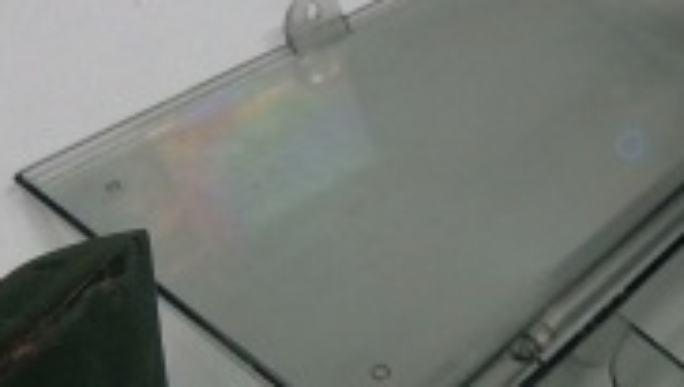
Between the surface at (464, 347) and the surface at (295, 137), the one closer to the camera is the surface at (464, 347).
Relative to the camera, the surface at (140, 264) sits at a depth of 88 millimeters.
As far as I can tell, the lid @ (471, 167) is 218 millimeters from the camera.
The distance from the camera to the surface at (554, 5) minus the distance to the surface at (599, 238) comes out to 67 millimeters.
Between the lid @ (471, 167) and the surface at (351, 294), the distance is 53 millimeters.
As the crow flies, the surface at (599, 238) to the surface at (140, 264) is 143 millimeters.
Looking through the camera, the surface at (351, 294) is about 191 millimeters away.
